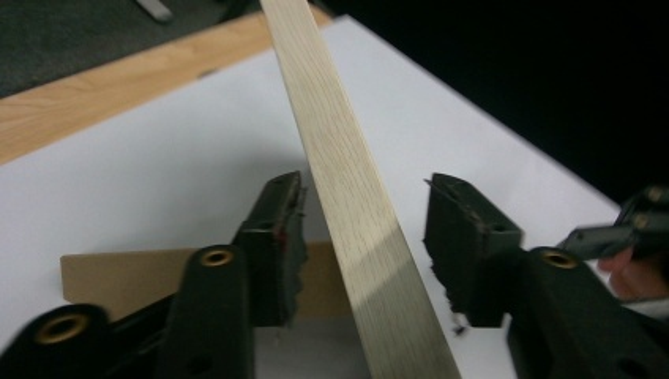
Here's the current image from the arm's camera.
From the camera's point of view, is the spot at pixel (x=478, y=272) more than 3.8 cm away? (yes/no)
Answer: yes
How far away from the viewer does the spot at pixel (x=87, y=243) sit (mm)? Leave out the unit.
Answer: 242
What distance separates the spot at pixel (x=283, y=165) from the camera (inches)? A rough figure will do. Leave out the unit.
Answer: 13
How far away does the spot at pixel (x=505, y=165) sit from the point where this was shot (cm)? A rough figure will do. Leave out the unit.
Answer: 44
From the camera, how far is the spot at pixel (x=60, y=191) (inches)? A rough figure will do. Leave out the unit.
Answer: 10
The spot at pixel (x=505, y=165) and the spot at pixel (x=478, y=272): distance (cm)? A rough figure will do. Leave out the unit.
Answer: 41
